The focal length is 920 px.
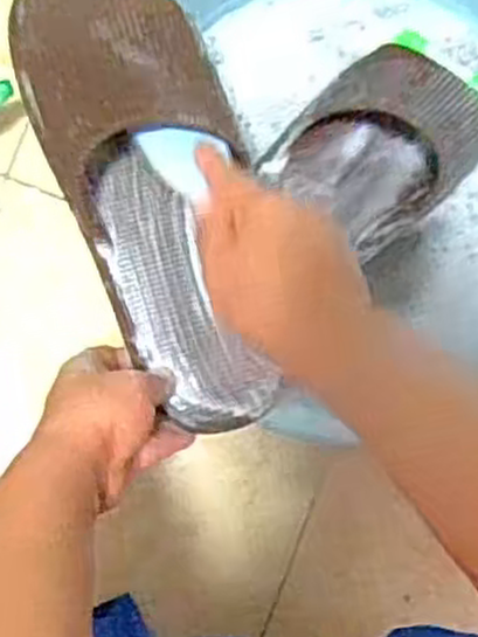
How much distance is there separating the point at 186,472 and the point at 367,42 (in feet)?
1.14

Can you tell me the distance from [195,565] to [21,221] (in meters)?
0.30

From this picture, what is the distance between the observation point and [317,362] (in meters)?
0.40

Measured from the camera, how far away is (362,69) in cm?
65.7

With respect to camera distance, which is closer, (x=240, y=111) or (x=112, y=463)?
(x=112, y=463)

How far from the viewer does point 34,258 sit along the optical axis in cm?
70.4

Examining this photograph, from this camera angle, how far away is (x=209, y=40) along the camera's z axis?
0.68 metres

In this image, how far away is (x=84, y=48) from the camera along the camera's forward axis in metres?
0.51

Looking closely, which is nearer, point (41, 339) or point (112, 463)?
point (112, 463)

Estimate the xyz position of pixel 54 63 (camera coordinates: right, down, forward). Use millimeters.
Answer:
(-103, -141, 516)

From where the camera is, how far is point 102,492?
463mm

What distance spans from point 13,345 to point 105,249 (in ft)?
0.64

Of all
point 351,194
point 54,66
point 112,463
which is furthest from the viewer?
point 351,194

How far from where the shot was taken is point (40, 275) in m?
0.70

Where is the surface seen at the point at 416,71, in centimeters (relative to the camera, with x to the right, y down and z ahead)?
(11.9, -16.6, 65.4)

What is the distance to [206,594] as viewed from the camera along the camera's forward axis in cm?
70.4

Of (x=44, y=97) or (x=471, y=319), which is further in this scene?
(x=471, y=319)

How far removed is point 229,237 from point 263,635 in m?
0.37

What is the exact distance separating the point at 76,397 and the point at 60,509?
88mm

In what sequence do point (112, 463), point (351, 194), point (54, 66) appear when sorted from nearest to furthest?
1. point (112, 463)
2. point (54, 66)
3. point (351, 194)

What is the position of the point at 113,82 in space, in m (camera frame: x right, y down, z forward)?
(-0.067, -0.126, 0.501)

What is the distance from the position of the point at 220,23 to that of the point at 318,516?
0.37 meters

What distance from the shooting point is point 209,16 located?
2.203ft
